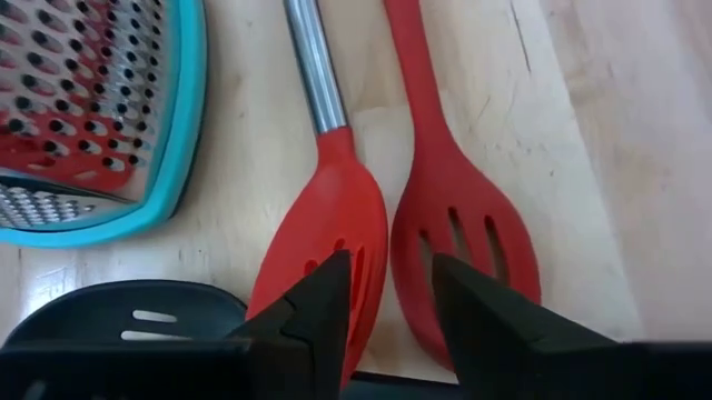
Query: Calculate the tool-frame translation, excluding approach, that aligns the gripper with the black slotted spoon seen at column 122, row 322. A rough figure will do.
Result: left: 0.12 m; down: 0.05 m
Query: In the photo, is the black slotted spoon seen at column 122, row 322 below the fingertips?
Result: yes
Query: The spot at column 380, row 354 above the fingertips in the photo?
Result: no
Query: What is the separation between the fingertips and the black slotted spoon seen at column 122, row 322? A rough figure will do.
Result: approx. 0.13 m
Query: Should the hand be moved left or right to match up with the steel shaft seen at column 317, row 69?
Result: left
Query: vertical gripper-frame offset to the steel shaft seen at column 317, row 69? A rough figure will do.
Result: up: 0.06 m
